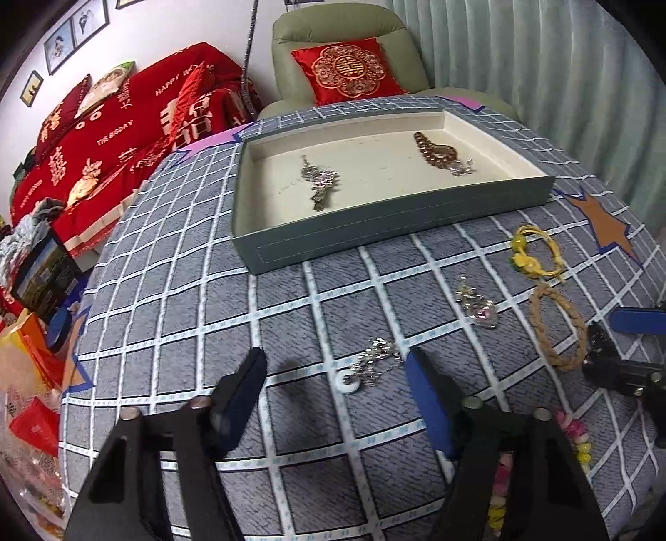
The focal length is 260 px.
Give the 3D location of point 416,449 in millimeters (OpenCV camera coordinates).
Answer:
(37, 76, 97)

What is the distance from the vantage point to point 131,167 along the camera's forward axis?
754 millimetres

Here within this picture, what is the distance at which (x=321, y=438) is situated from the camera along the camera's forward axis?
0.106 m

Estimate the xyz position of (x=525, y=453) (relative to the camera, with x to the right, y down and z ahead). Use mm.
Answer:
(57, 50, 48)

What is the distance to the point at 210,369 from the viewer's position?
133mm

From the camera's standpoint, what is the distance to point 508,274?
0.148 metres

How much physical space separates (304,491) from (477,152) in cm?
36.7

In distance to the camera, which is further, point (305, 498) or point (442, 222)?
point (442, 222)

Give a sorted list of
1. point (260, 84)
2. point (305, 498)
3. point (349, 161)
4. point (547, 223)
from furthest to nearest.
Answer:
1. point (260, 84)
2. point (349, 161)
3. point (547, 223)
4. point (305, 498)

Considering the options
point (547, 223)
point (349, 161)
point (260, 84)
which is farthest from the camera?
point (260, 84)

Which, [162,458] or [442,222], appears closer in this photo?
[162,458]

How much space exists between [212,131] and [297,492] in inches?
39.30

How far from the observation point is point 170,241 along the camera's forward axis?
0.218 metres

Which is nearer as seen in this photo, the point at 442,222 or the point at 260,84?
the point at 442,222

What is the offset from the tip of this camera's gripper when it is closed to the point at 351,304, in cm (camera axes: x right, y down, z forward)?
(0.9, -2.4, 1.9)

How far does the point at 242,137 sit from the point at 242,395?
1.474ft

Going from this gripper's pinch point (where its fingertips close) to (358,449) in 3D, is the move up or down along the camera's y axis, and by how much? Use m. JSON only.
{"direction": "down", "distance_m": 0.041}

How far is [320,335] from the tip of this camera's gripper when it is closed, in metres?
0.014

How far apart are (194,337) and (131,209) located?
1.012 ft

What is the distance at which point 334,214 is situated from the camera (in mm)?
150

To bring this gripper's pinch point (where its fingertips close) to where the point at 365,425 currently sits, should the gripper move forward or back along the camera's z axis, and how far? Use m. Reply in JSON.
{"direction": "back", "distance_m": 0.023}

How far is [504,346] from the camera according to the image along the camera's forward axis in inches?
4.71

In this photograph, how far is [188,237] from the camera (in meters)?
0.215

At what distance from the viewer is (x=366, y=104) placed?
0.434 metres

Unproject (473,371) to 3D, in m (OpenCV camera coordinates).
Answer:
(0.072, 0.045, 0.115)

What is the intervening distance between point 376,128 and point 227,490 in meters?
0.395

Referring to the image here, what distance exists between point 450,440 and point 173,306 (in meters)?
0.190
